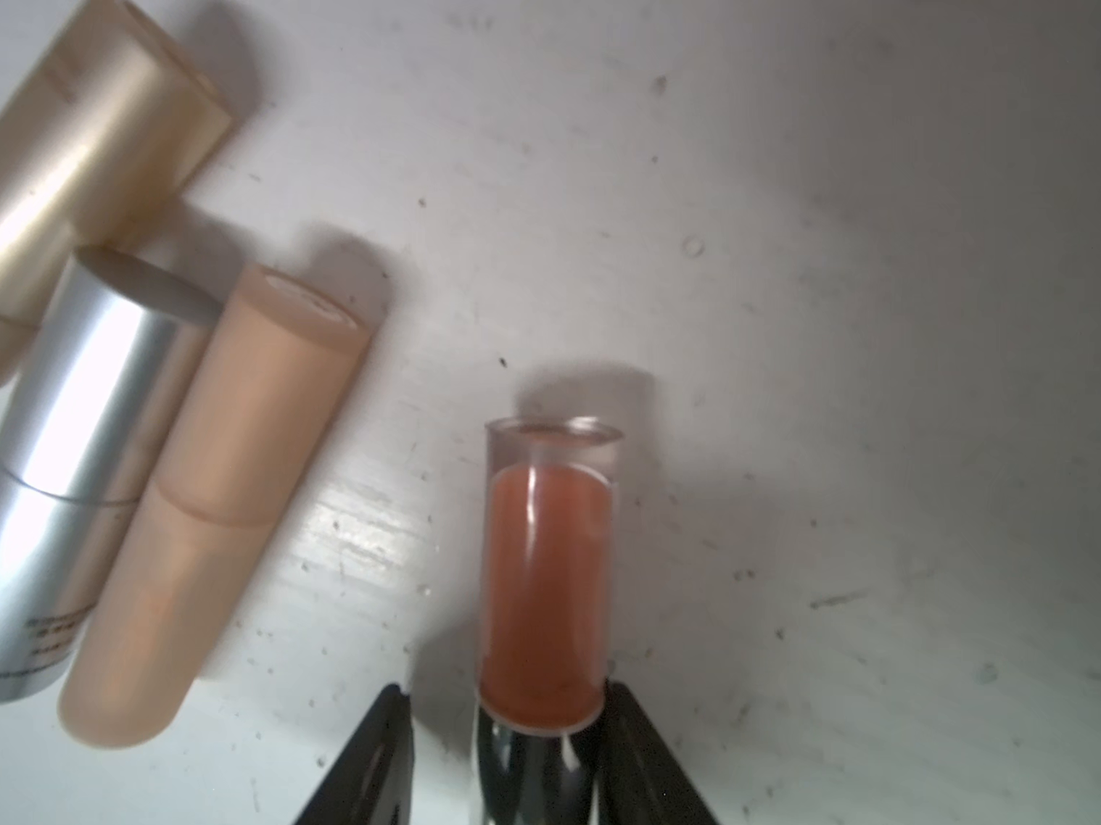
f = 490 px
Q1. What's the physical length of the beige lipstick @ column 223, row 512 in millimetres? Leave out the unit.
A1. 83

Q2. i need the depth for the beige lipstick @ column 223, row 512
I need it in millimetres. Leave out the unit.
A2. 77

